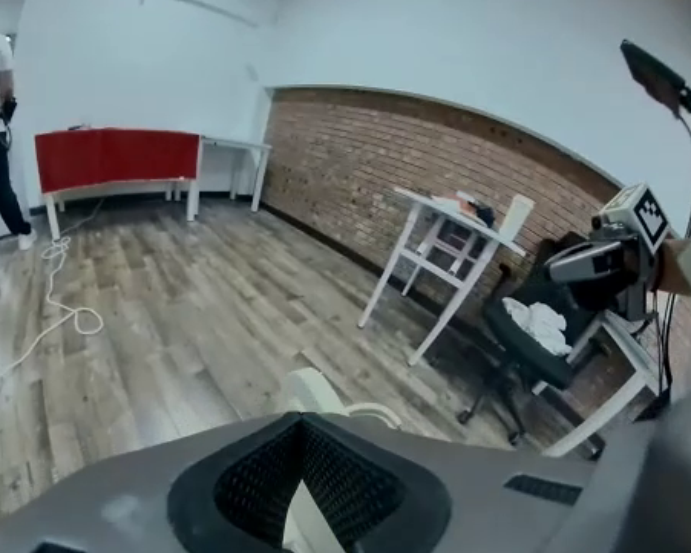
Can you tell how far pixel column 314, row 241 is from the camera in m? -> 2.30 m.
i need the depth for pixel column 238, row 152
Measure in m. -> 2.48 m.
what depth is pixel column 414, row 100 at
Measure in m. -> 1.61 m.
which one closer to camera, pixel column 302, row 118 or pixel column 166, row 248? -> Pixel column 166, row 248.
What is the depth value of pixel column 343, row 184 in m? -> 2.10 m.
